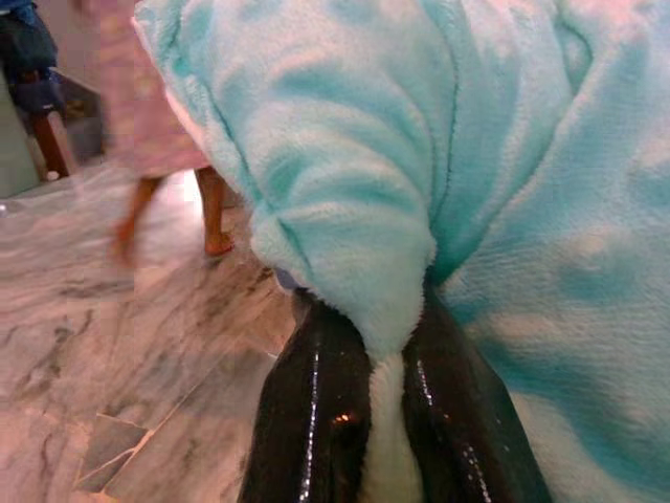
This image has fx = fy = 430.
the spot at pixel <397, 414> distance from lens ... 0.063 m
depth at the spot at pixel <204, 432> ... 0.684 m
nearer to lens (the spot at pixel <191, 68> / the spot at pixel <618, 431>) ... the spot at pixel <618, 431>
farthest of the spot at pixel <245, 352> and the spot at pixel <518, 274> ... the spot at pixel <245, 352>
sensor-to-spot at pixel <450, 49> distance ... 0.092 m
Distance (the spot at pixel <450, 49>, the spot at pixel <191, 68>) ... 0.060 m
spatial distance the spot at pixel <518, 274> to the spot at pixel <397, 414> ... 0.041 m
